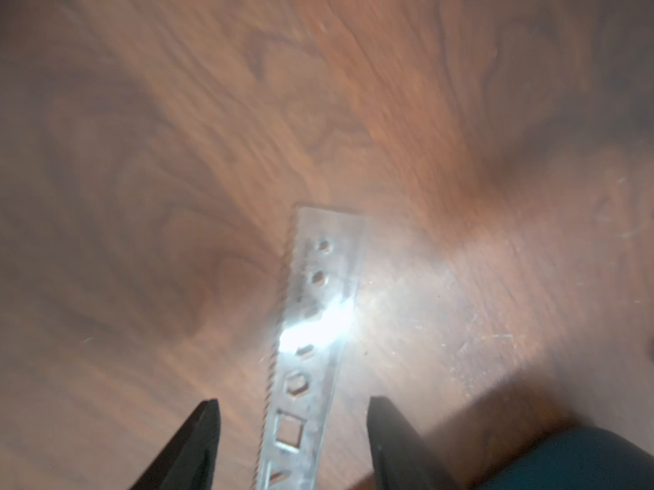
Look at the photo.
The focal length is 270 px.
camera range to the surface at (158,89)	0.095 m
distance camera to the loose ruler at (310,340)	0.134 m
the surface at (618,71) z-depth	0.142 m
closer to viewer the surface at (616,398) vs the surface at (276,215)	The surface at (276,215)
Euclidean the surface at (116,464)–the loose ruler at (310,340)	0.112 m
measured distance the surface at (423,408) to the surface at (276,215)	0.132 m
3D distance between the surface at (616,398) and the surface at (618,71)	0.186 m
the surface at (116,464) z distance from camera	0.124 m
